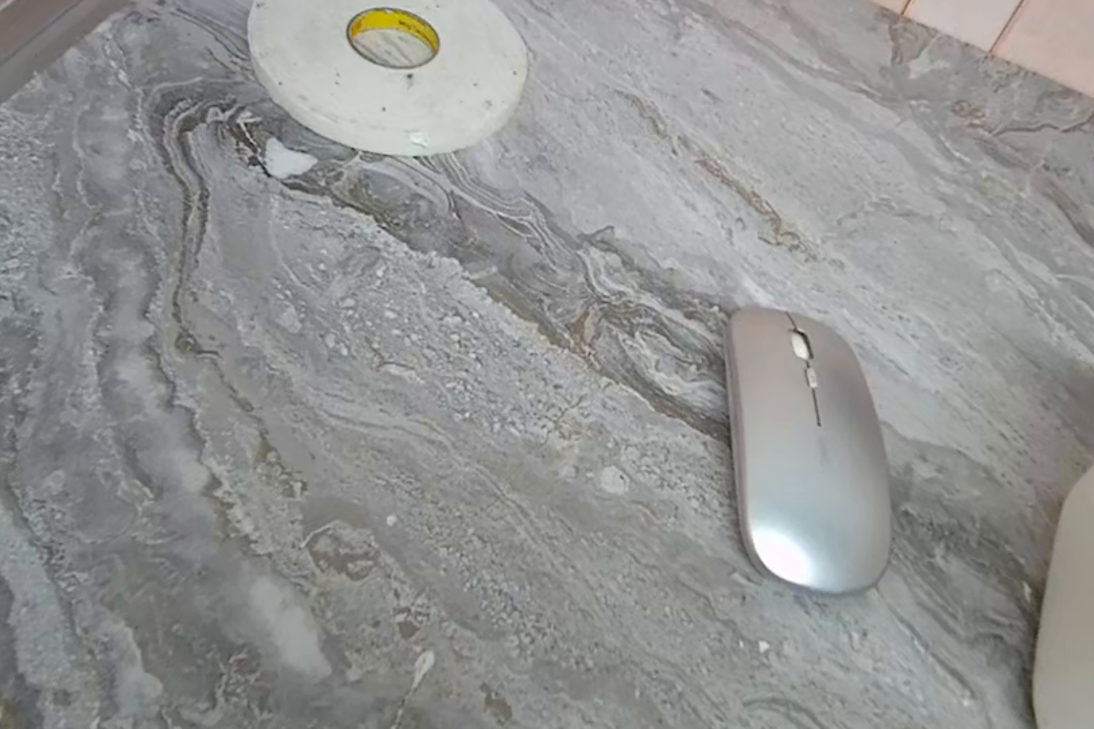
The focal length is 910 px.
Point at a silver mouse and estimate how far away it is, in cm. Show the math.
Pixel: (810, 445)
Endpoints: (798, 317), (821, 590)
Size in the image = sqrt((821 - 798)^2 + (590 - 317)^2) = 274 px
Real size ≈ 9.8 cm
Depth = focal length * real size / size in the image = 910 * 9.8 / 274 = 32.5 cm
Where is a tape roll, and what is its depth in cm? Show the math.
Pixel: (387, 51)
Endpoints: (252, 55), (526, 55)
Size in the image = 526 - 252 = 274 px
Real size ≈ 11.9 cm
Depth = focal length * real size / size in the image = 910 * 11.9 / 274 = 39.5 cm
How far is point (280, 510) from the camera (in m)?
0.277
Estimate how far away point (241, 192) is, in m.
0.348
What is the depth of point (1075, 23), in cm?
56.6
